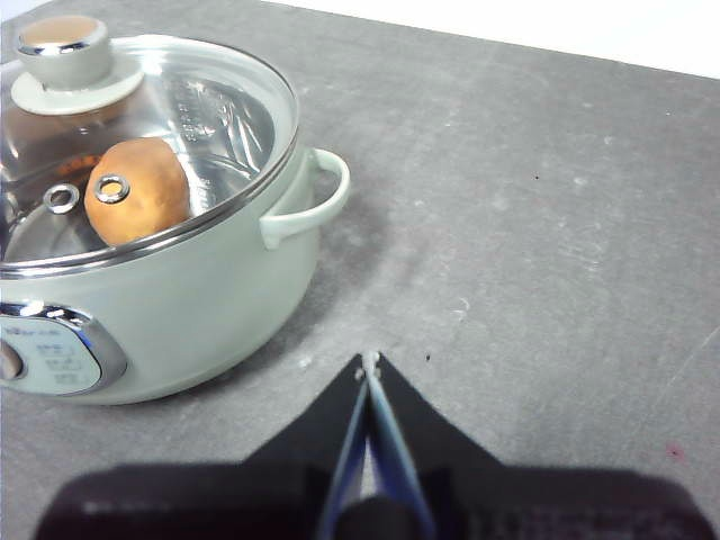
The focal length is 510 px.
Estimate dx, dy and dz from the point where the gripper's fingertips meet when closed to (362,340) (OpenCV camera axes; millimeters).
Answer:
(-4, 26, 233)

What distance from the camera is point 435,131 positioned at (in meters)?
0.551

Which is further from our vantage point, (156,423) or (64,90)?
(156,423)

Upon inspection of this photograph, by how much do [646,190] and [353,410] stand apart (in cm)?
47.3

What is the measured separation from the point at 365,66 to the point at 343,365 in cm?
44.4

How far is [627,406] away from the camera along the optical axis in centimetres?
33.0

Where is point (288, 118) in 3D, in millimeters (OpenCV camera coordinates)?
(-49, -91, 309)

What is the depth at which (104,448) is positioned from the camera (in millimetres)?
312

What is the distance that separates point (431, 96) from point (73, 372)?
48.4cm

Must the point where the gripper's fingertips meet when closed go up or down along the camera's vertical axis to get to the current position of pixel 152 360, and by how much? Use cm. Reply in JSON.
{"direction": "down", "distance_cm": 2.4}

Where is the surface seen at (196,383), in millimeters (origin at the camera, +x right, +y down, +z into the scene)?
(-107, 71, 316)

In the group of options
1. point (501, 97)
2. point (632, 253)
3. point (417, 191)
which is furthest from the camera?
point (501, 97)

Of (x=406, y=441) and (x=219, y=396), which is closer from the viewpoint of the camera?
(x=406, y=441)

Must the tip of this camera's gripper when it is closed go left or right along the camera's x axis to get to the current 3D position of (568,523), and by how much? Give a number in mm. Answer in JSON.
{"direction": "right", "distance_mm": 21}

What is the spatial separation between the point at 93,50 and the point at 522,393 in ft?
1.057

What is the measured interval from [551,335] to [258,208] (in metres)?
0.229

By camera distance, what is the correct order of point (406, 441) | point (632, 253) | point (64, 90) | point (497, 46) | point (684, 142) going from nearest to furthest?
point (406, 441), point (64, 90), point (632, 253), point (684, 142), point (497, 46)

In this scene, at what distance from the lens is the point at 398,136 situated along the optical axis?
1.788ft

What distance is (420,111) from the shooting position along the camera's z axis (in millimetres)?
579

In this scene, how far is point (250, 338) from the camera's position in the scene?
1.042 ft

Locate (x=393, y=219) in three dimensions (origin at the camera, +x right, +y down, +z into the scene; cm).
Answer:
(2.2, -4.4, 45.5)

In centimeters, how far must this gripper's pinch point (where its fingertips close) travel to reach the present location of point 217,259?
15.5

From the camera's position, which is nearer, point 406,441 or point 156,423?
point 406,441

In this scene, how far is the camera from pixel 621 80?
0.623 metres

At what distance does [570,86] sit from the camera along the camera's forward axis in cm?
61.5

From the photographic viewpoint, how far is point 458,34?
719 millimetres

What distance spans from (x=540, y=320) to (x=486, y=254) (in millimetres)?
74
